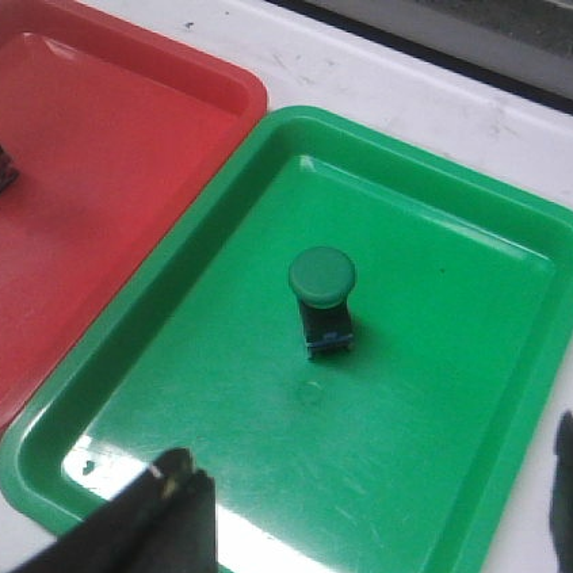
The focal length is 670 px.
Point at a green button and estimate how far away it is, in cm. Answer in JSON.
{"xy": [323, 270], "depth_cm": 37.1}
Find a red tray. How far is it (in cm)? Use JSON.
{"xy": [115, 118], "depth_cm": 51.9}
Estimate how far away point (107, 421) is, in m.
0.398
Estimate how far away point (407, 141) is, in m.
0.529
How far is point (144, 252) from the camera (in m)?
0.427
